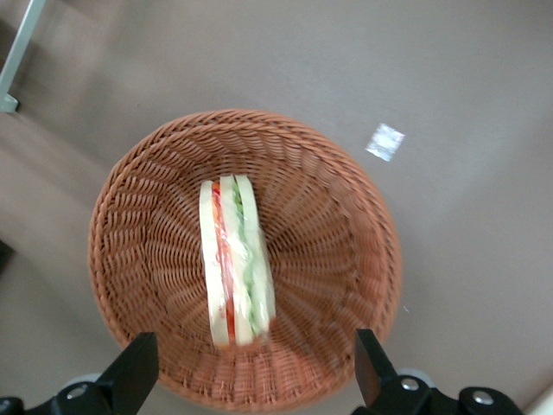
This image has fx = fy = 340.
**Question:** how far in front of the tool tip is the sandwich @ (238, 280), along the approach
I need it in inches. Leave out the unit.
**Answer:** 3.4

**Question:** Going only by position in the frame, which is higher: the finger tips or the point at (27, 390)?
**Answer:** the finger tips

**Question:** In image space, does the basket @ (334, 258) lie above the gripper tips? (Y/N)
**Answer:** Y

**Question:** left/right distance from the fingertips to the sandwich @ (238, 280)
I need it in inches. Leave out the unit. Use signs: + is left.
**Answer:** 0.7

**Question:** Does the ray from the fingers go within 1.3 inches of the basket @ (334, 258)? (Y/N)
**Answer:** N

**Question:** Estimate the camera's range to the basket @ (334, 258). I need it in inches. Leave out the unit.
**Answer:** 13.2

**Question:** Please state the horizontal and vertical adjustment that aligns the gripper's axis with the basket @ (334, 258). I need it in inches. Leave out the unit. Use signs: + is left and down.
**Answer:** [-2.7, 0.9]

